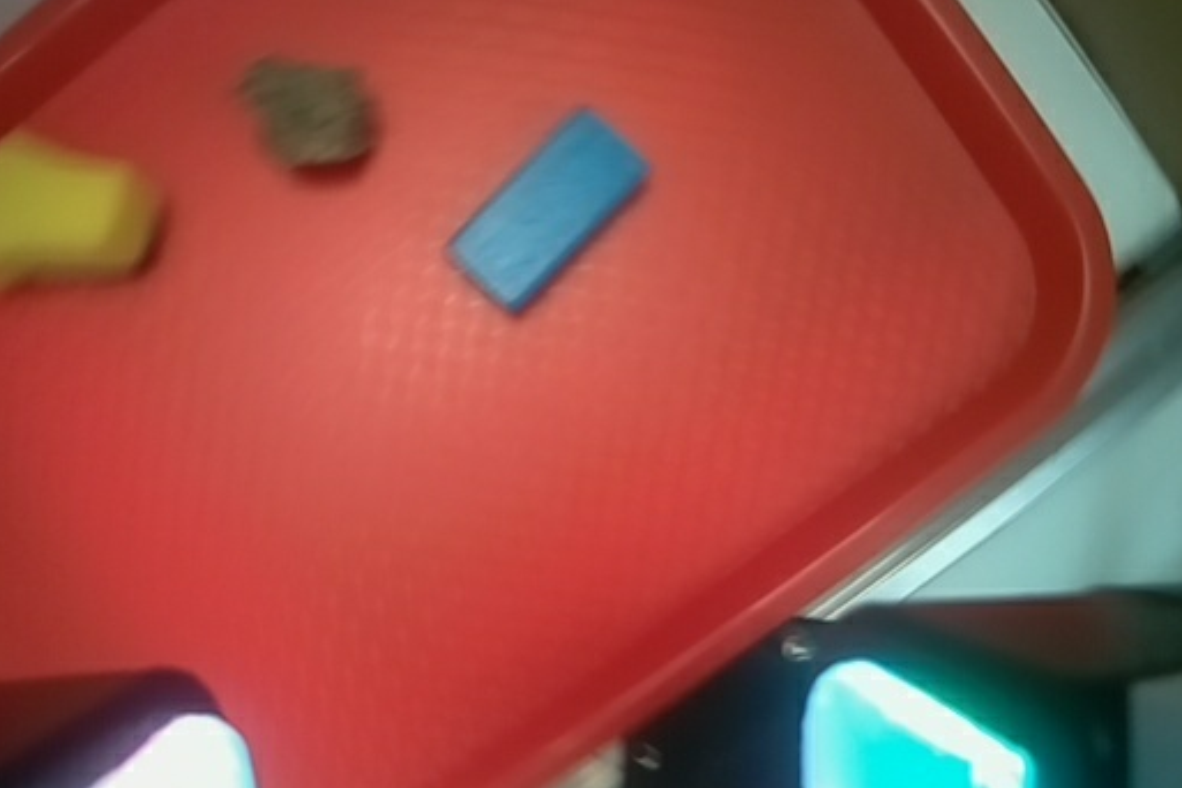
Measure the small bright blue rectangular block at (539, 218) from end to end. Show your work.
Actual size ≈ 6.3 cm
Edges: (475, 283), (621, 137)
Size in pixels = √((621 − 475)² + (283 − 137)²) = 206 px
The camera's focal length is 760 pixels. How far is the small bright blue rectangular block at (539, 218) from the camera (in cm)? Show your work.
Depth = focal length × actual size ÷ size in pixels = 760 × 6.3 ÷ 206 = 23.2 cm
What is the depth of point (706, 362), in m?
0.247
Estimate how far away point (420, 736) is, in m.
0.255
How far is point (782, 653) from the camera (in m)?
0.238
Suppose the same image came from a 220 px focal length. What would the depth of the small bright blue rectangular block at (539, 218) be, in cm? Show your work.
Depth = focal length × actual size ÷ size in pixels = 220 × 6.3 ÷ 206 = 6.7 cm
